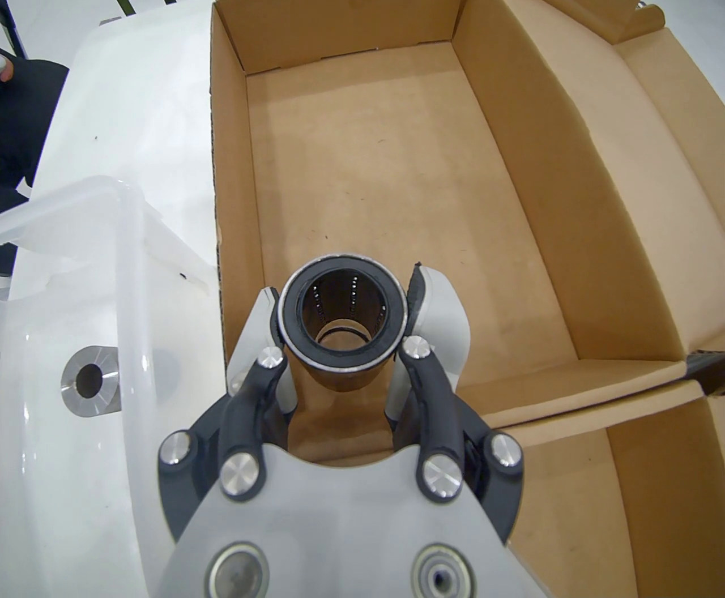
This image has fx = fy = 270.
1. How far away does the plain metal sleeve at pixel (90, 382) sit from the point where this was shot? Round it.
5 in
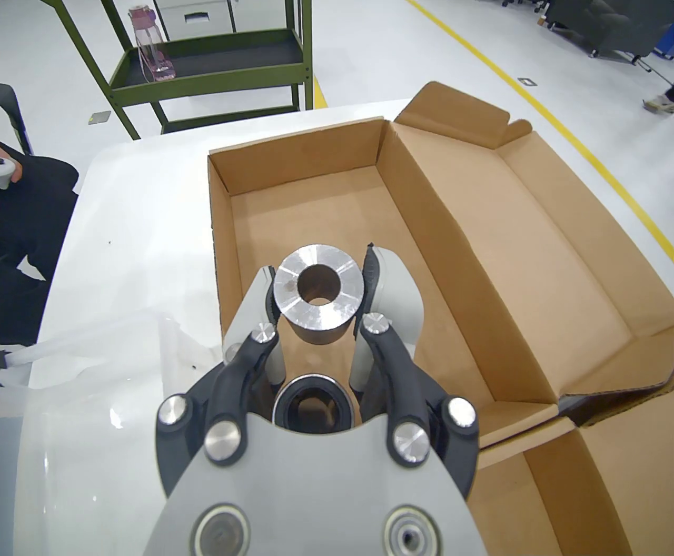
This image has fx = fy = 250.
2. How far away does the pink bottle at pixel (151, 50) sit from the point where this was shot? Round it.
29 in
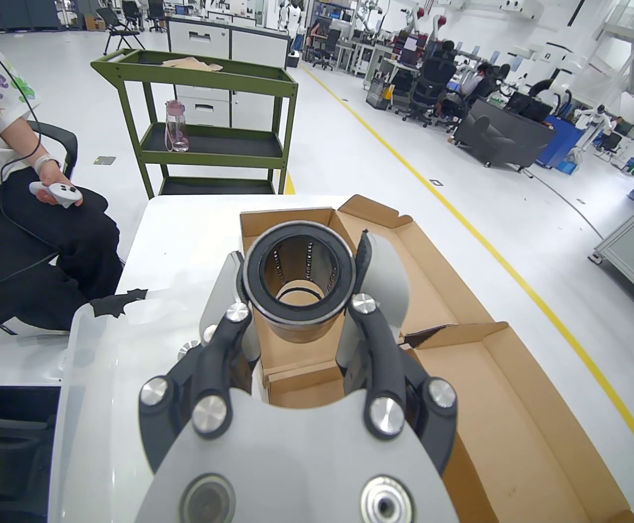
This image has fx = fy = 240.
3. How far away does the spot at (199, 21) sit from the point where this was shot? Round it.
50 in
